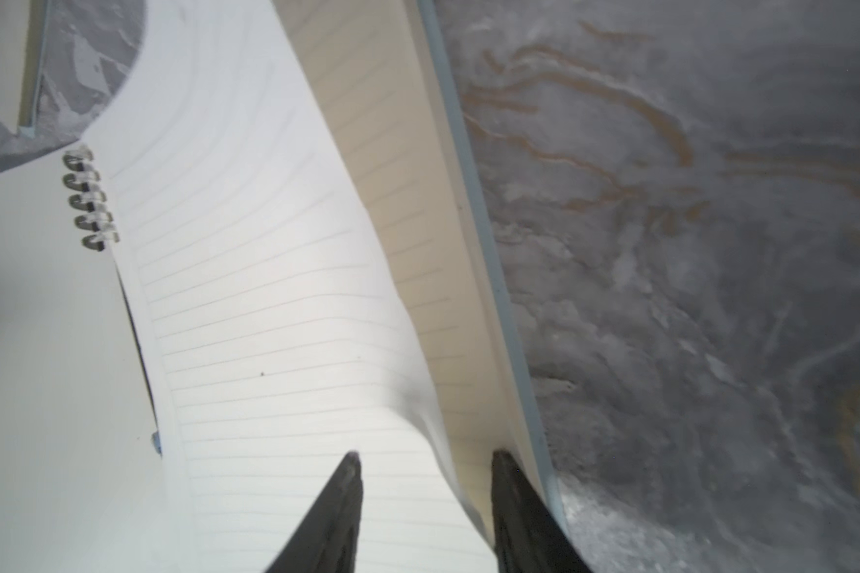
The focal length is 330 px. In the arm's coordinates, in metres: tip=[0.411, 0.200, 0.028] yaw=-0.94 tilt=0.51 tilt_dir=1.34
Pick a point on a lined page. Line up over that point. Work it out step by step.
Lined page: pixel (285, 362)
Going straight down, the gripper lands at: (448, 442)
Gap right in the picture ≈ -0.063 m
Gap up in the picture ≈ 0.020 m
Picture right, in the arm's axes = (cos(yaw), sin(yaw)) = (cos(-0.94), sin(-0.94)) = (0.590, -0.808)
Picture up, in the arm's axes = (-sin(yaw), cos(yaw)) = (0.808, 0.590)
Move = gap right * picture right + gap up * picture up = -0.063 * (0.590, -0.808) + 0.020 * (0.808, 0.590) = (-0.021, 0.063) m
Goal = tip + move = (0.411, 0.200) + (-0.021, 0.063) = (0.390, 0.263) m
Length of the move = sqrt((-0.021)^2 + 0.063^2) = 0.066 m
Lined up to begin with (within 0.02 m)? 0.066 >= 0.02, so no
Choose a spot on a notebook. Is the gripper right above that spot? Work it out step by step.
Notebook: pixel (272, 197)
Going straight down, the gripper lands at: (448, 442)
Gap right in the picture ≈ -0.059 m
Gap up in the picture ≈ 0.077 m
Picture right, in the arm's axes = (cos(yaw), sin(yaw)) = (cos(-0.94), sin(-0.94)) = (0.590, -0.808)
Picture up, in the arm's axes = (-sin(yaw), cos(yaw)) = (0.808, 0.590)
Move = gap right * picture right + gap up * picture up = -0.059 * (0.590, -0.808) + 0.077 * (0.808, 0.590) = (0.027, 0.093) m
Goal = tip + move = (0.411, 0.200) + (0.027, 0.093) = (0.438, 0.293) m
Length of the move = sqrt(0.027^2 + 0.093^2) = 0.097 m
Lined up (within 0.02 m)? 0.097 >= 0.02, so no
